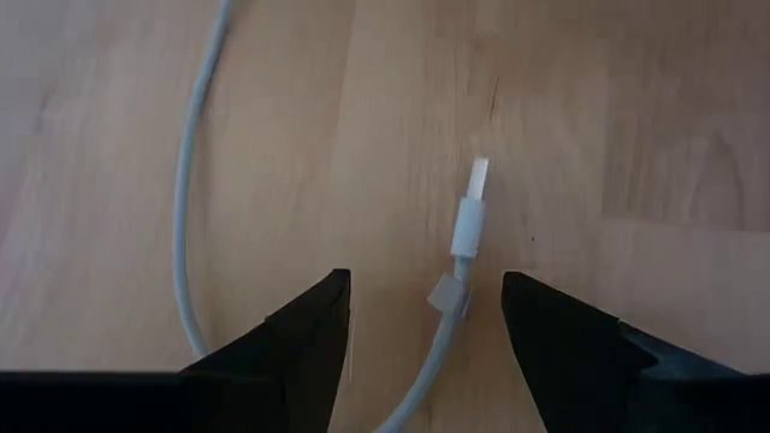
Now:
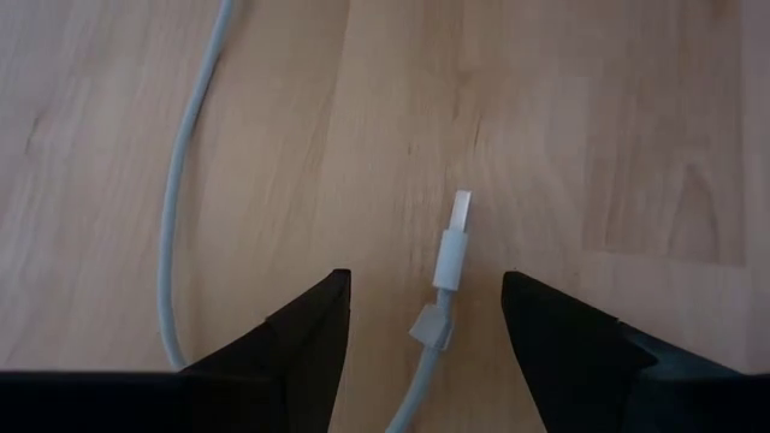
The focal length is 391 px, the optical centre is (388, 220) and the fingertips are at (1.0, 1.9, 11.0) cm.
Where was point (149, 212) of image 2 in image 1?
[161, 197]
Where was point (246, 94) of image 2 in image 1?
[254, 74]
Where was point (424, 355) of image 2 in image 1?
[442, 322]
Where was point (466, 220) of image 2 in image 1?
[484, 188]
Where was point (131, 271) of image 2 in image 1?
[146, 260]
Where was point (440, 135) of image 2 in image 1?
[456, 104]
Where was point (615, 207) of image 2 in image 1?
[636, 174]
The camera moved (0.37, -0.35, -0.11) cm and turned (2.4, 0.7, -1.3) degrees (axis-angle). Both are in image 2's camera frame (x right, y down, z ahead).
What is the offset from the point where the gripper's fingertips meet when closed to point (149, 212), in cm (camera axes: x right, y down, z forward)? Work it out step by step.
In image 1: (161, 197)
Lens distortion: small
With the camera's turn undone = (161, 197) rotated by (-2.4, -0.7, 1.3) degrees = (155, 208)
Shift in x = 155 - 149 = 6 px, too small to triangulate
Estimated depth ~ 14.5 cm
Right of the camera = (x - centre x) * depth / focal length = (149 - 388) * 14.5 / 391 = -8.9 cm
Down from the camera = (y - centre y) * depth / focal length = (212 - 220) * 14.5 / 391 = -0.3 cm
Offset = (right, down, depth) - fingertips = (-8.9, -0.3, 14.5) - (1.0, 1.9, 11.0) = (-9.9, -2.2, 3.5) cm
Would closing now pinch that exact spot? no
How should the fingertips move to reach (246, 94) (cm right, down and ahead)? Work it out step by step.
In image 1: (254, 74)
Lens distortion: small
With the camera's turn undone = (254, 74) rotated by (-2.4, -0.7, 1.3) degrees = (254, 89)
Shift in x = 254 - 246 = 8 px, too small to triangulate
Estimated depth ~ 14.8 cm
Right of the camera = (x - centre x) * depth / focal length = (246 - 388) * 14.8 / 391 = -5.4 cm
Down from the camera = (y - centre y) * depth / focal length = (94 - 220) * 14.8 / 391 = -4.8 cm
Offset = (right, down, depth) - fingertips = (-5.4, -4.8, 14.8) - (1.0, 1.9, 11.0) = (-6.4, -6.7, 3.8) cm
Would closing now pinch that exact spot? no
